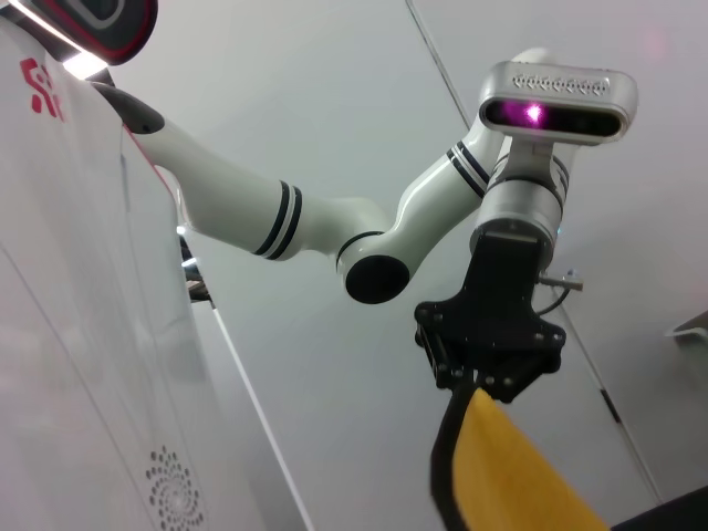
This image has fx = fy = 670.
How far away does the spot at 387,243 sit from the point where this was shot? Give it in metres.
approx. 0.612 metres
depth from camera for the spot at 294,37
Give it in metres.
approx. 0.868 metres
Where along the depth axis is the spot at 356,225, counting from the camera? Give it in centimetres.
approx. 63.4 centimetres
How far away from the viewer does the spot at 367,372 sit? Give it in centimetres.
approx. 85.1 centimetres
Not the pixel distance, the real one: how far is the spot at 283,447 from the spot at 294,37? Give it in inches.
approx. 21.0 inches
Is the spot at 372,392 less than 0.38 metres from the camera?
no
